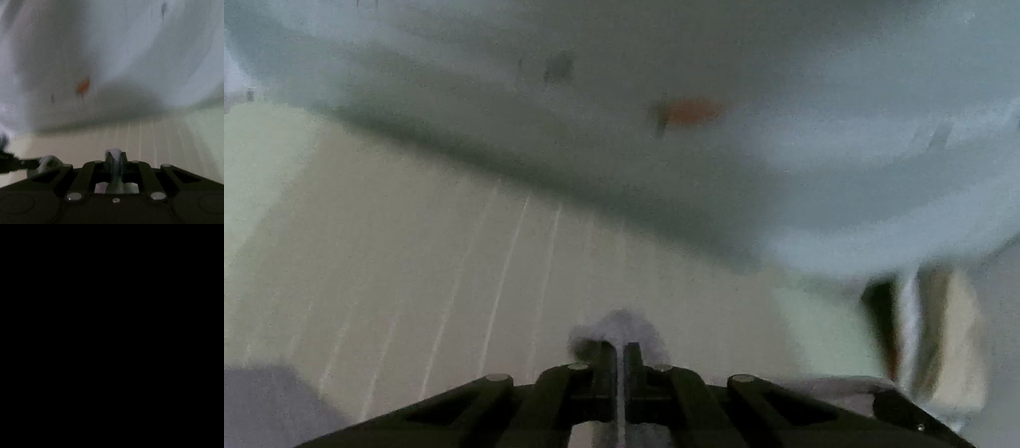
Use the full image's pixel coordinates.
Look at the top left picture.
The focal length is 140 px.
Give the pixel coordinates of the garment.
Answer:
[113,152]

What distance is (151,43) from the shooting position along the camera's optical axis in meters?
0.300

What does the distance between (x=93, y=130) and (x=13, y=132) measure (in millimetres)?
473

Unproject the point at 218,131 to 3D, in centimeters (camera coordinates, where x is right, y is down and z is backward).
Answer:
(29.2, 5.0, -31.6)

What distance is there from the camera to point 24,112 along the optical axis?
488mm

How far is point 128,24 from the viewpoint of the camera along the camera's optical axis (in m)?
0.279

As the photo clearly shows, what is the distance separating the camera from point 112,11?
0.261 meters

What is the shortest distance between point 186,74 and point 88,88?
0.275 meters

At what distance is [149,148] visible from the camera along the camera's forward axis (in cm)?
35.9

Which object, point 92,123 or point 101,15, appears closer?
point 101,15

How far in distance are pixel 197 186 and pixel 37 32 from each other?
0.407m

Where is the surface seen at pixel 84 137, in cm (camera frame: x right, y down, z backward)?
(-9.7, 8.7, -48.4)

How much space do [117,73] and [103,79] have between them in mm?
40

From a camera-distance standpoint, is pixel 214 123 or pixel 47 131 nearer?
pixel 214 123

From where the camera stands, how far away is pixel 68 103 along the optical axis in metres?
0.423

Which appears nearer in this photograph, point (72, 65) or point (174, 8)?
point (174, 8)

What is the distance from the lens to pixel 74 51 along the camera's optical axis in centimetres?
32.1

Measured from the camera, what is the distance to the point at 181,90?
386 millimetres
